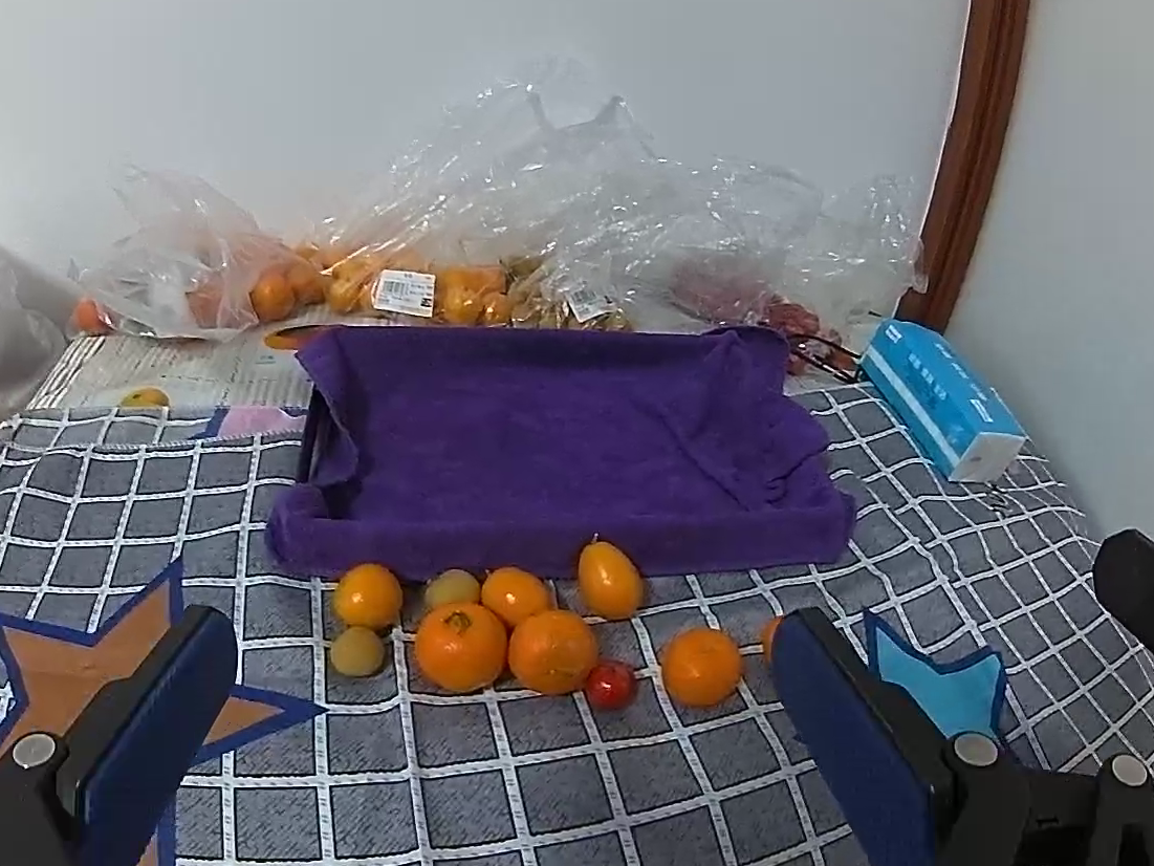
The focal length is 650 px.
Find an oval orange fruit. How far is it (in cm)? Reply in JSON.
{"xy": [553, 649], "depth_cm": 27.9}
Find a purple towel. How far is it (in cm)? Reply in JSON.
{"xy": [477, 450], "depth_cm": 42.7}
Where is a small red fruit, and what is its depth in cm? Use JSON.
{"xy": [611, 682], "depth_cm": 28.2}
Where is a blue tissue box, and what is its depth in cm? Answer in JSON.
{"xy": [961, 426], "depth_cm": 41.8}
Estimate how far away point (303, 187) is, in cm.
57.5
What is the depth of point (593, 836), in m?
0.232
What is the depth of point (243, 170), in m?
0.554
